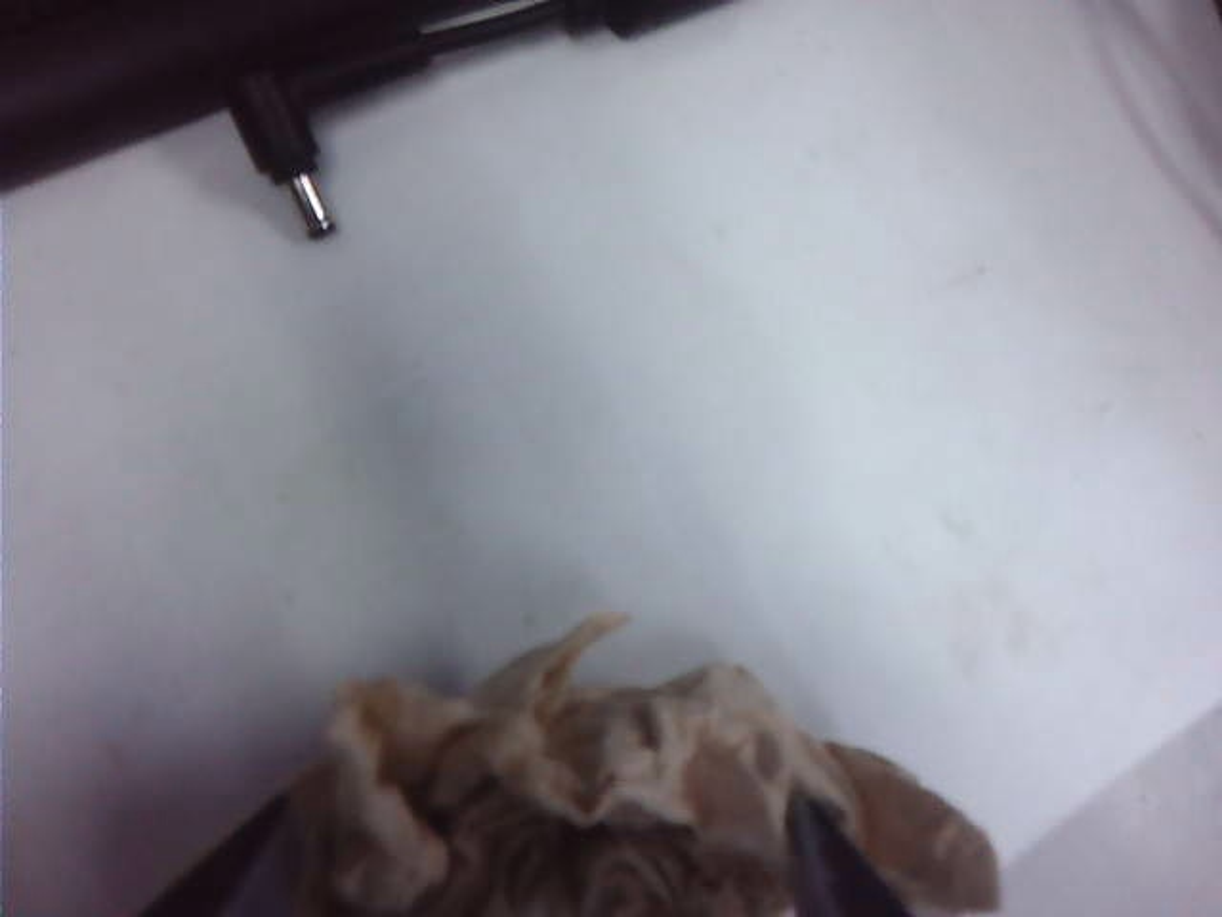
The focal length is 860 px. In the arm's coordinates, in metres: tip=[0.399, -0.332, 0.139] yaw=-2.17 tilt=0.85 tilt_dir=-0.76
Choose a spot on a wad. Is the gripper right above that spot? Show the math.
Wad: pixel (611, 784)
Going straight down, the gripper lands at: (533, 803)
Offset right in the picture ≈ 0.009 m
Offset up in the picture ≈ 0.003 m
Picture right, in the arm's axes = (cos(yaw), sin(yaw)) = (cos(-2.17), sin(-2.17)) = (-0.564, -0.826)
Picture up, in the arm's axes = (-sin(yaw), cos(yaw)) = (0.826, -0.564)
Move = offset right · picture right + offset up · picture up = 0.009 · (-0.564, -0.826) + 0.003 · (0.826, -0.564) = (-0.003, -0.009) m
Goal = tip + move = (0.399, -0.332) + (-0.003, -0.009) = (0.396, -0.341) m
Length of the move = √((-0.003)² + (-0.009)²) = 0.009 m
Lined up (within 0.02 m)? 0.009 < 0.02, so yes
